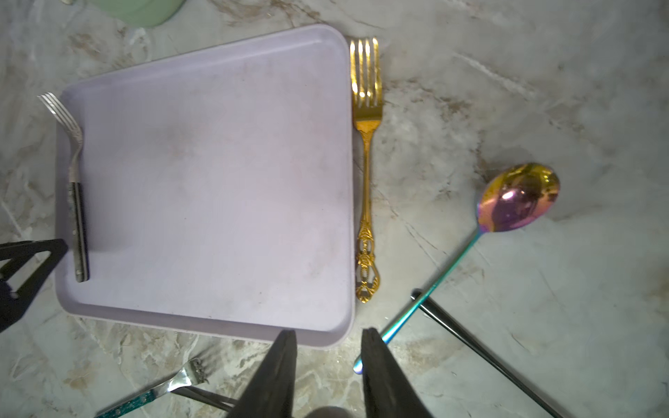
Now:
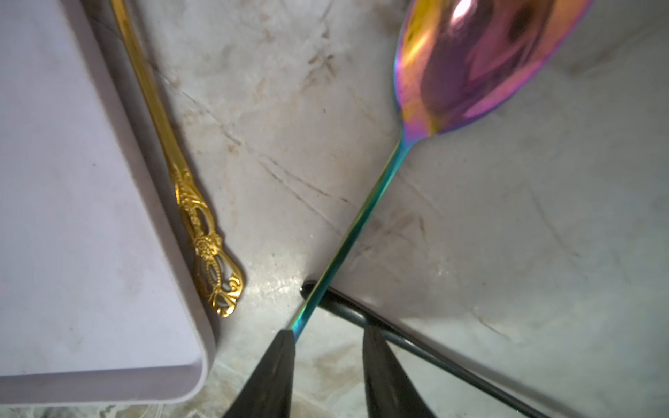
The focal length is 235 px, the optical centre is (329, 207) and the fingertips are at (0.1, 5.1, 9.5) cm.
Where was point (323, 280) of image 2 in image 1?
[425, 292]
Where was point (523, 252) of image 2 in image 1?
[535, 298]
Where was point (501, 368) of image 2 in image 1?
[525, 372]
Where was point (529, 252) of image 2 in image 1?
[539, 299]
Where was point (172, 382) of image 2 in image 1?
[314, 339]
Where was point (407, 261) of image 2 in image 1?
[473, 291]
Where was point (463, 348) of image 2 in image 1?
[502, 353]
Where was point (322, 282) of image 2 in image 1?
[425, 293]
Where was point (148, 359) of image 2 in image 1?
[300, 322]
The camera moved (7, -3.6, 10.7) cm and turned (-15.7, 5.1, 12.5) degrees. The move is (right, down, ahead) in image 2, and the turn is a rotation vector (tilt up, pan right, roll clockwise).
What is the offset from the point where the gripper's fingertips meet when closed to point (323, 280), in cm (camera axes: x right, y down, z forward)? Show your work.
In image 1: (425, 292)
Lens distortion: small
Corrected for the turn = (425, 292) rotated by (15.7, -5.1, -12.5) degrees = (406, 205)
Disparity in x = 406 − 323 = 83 px
Pixels from centre = 406 − 329 = 77 px
Depth = (focal length × move right − pixels from centre × move ahead) / disparity = (235 × 7 − 77 × 10.7) / 83 = (1645 − 823.9) / 83 = 821.1 / 83 = 9.9 cm
Right of the camera ≈ -0.3 cm
Down from the camera ≈ 2.8 cm
Offset = (right, down, depth) − fingertips = (-0.3, 2.8, 9.9) − (0.1, 5.1, 9.5) = (-0.4, -2.3, 0.4) cm
Between the fingers? no
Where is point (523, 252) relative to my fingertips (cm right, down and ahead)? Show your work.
In image 1: (535, 298)
Lens distortion: small, but non-square pixels can throw off triangulation
Estimated depth ≈ 8.8 cm
Right of the camera ≈ 7.3 cm
Down from the camera ≈ 1.5 cm
Offset = (right, down, depth) − fingertips = (7.3, 1.5, 8.8) − (0.1, 5.1, 9.5) = (7.2, -3.6, -0.7) cm
Between the fingers? no
